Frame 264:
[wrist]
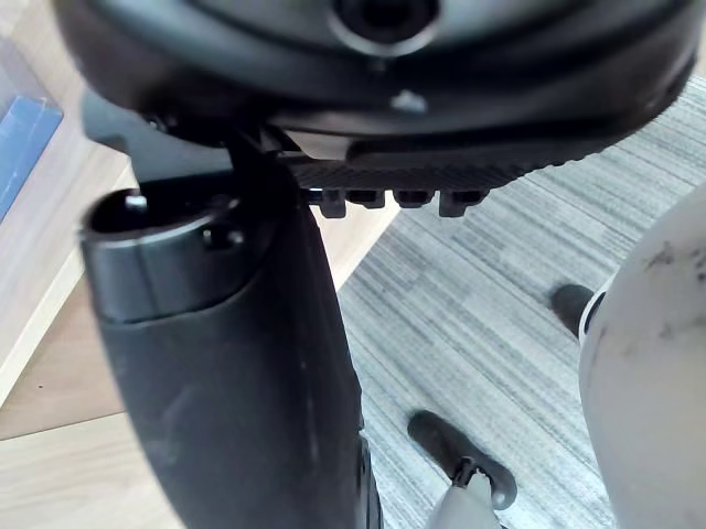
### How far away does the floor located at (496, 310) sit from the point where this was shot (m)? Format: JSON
{"estimate_m": 0.602}

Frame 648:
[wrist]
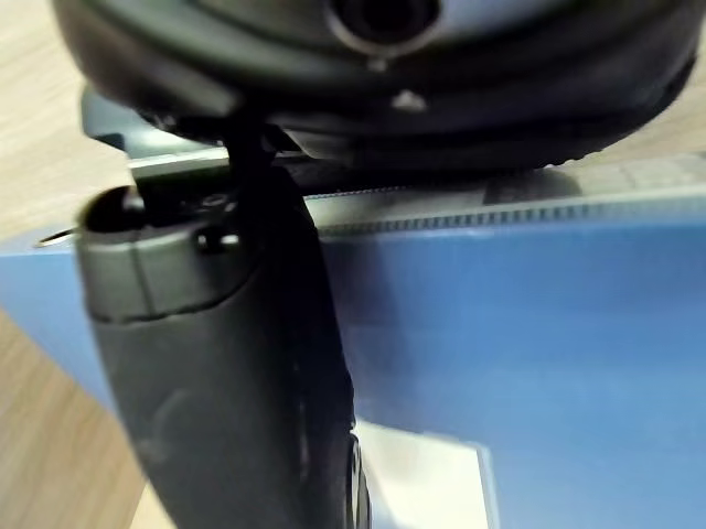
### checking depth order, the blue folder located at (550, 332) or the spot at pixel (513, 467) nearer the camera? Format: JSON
{"estimate": "blue folder located at (550, 332)"}

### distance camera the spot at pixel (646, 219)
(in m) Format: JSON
{"estimate_m": 0.062}

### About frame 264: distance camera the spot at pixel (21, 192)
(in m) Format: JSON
{"estimate_m": 0.325}

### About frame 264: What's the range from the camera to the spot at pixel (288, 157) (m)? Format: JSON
{"estimate_m": 0.064}

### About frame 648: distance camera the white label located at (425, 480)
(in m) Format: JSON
{"estimate_m": 0.114}

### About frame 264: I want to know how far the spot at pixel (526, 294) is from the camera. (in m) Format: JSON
{"estimate_m": 0.586}

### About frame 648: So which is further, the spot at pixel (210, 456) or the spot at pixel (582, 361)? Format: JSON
{"estimate": "spot at pixel (582, 361)"}

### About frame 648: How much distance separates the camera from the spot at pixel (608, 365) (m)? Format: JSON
{"estimate_m": 0.079}

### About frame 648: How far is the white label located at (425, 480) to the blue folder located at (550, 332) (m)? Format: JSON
{"estimate_m": 0.071}

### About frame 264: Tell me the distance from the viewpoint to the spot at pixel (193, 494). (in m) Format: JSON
{"estimate_m": 0.061}

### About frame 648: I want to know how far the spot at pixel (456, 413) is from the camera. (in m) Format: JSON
{"estimate_m": 0.094}

